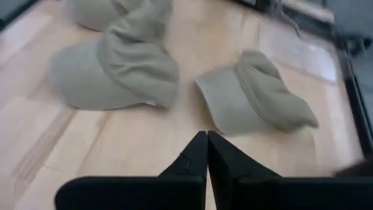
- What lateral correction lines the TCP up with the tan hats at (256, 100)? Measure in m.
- Approximately 0.101 meters to the right.
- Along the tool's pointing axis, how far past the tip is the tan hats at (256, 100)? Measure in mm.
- Approx. 201 millimeters.
